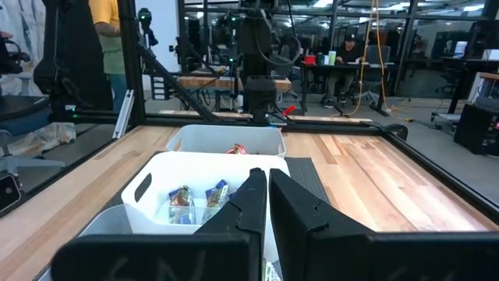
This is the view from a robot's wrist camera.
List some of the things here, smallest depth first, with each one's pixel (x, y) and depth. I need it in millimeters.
- snack package: [182, 211]; 341 mm
- white plastic bin: [146, 194]; 343 mm
- snack package: [217, 197]; 379 mm
- snack package: [237, 149]; 459 mm
- white plastic bin: [192, 138]; 515 mm
- dark gray mat: [302, 170]; 522 mm
- green cup: [332, 54]; 3782 mm
- red box: [309, 59]; 3880 mm
- office chair: [372, 76]; 4224 mm
- office chair: [318, 83]; 4252 mm

